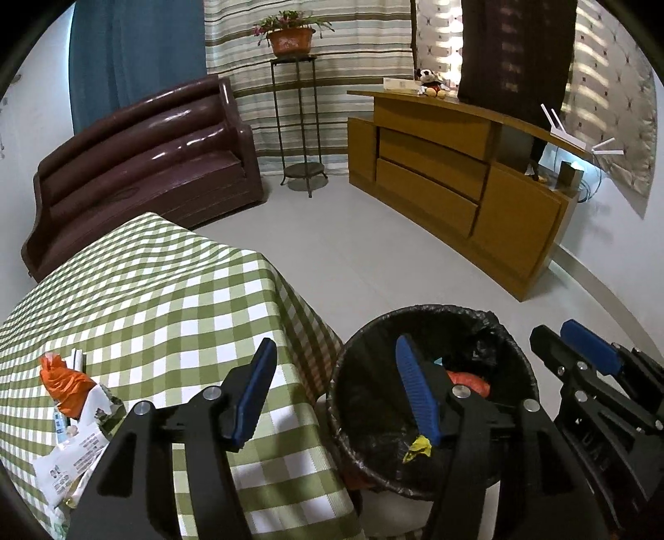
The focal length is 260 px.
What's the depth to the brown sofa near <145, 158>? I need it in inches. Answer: About 49.7 inches.
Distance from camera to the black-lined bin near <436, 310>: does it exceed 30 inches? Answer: No.
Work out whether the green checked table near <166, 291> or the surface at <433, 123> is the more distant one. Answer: The surface at <433, 123>.
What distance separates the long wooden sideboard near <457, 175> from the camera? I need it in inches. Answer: About 35.7 inches.
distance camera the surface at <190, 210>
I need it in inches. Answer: About 51.7 inches.
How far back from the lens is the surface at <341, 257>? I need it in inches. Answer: About 45.1 inches.
